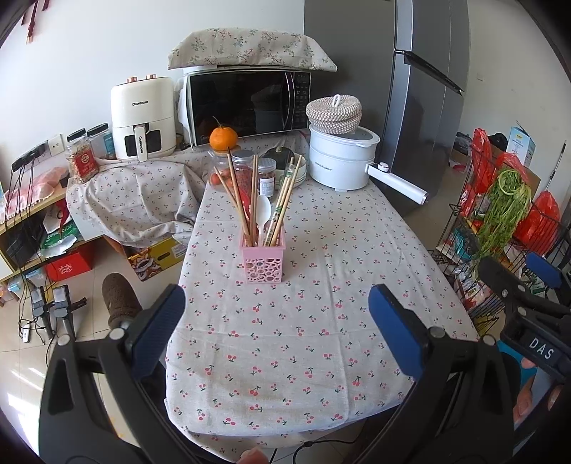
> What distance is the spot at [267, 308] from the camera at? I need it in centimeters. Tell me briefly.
37.2 cm, roughly.
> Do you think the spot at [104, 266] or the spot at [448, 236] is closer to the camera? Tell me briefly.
Going with the spot at [448, 236].
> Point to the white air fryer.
[143, 118]
